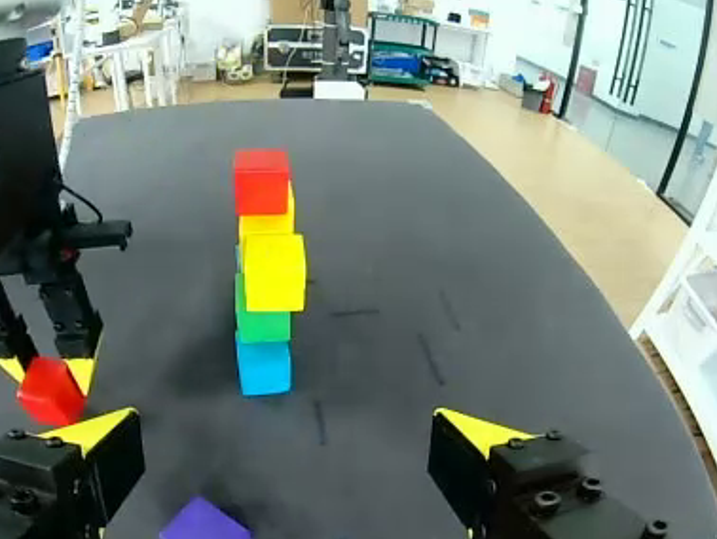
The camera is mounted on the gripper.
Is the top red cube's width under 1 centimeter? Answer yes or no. No.
